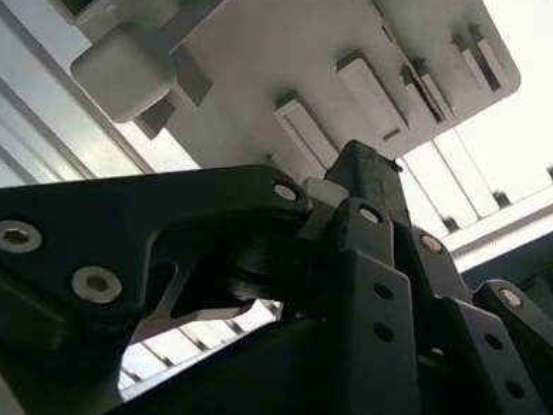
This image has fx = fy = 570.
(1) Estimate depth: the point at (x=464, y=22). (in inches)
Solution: 12.4
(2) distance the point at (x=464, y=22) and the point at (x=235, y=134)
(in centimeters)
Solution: 15.7
